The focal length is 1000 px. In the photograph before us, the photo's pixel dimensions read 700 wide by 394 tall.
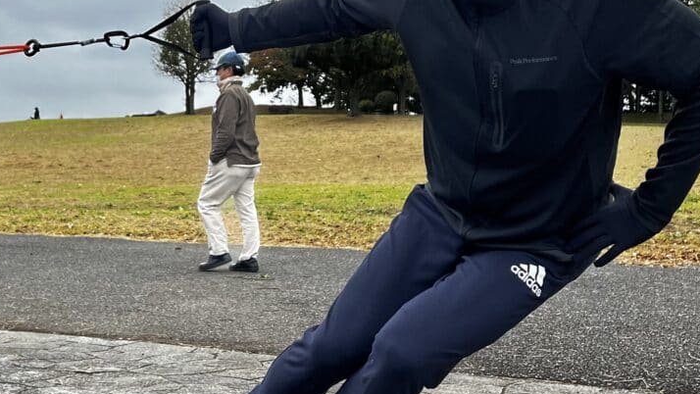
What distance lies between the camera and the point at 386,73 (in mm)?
48953

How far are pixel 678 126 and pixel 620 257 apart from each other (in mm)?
7272

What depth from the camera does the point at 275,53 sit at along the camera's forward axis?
166 feet

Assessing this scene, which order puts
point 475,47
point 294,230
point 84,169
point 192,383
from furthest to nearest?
1. point 84,169
2. point 294,230
3. point 192,383
4. point 475,47

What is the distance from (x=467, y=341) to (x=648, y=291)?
5.01m

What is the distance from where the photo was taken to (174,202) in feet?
60.4

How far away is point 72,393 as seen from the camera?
4.22m

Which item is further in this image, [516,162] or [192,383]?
[192,383]

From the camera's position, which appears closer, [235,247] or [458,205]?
[458,205]

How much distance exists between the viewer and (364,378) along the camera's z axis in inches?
105

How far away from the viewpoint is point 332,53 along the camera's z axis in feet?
153

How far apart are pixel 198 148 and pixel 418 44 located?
122 feet

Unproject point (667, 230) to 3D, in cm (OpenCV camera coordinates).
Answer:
(361, 37, 1199)

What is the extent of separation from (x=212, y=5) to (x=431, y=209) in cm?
95

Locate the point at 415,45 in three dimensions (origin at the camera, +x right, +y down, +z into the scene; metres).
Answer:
(0.18, -0.41, 2.74)

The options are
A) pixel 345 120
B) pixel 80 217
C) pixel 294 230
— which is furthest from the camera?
pixel 345 120

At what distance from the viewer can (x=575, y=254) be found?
9.16 ft

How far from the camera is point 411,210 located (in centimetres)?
291

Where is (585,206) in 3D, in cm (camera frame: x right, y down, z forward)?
(62, 2, 274)

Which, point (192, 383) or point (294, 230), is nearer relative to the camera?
point (192, 383)

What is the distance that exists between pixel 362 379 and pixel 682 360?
3007mm

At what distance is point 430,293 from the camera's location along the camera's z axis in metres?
2.67

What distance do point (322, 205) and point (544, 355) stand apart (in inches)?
474
